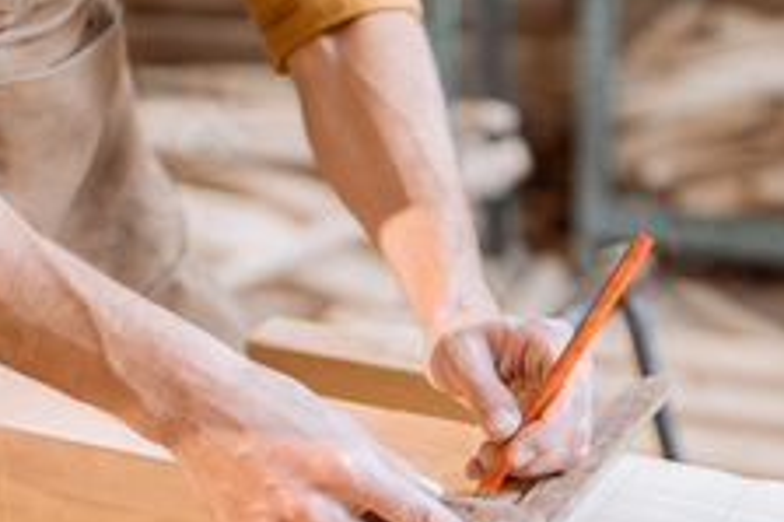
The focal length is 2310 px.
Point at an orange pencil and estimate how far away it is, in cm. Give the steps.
Position in the image: (572, 355)
Edges: (481, 495), (645, 236)
Span in the image = sqrt((645 - 481)**2 + (495 - 236)**2) = 307 px
Physical span ~ 16.5 cm
Distance = focal length * physical span / span in the image = 2310 * 16.5 / 307 = 124.2 cm
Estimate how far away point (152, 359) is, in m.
1.21
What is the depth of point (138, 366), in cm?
121.8
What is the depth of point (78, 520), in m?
1.33
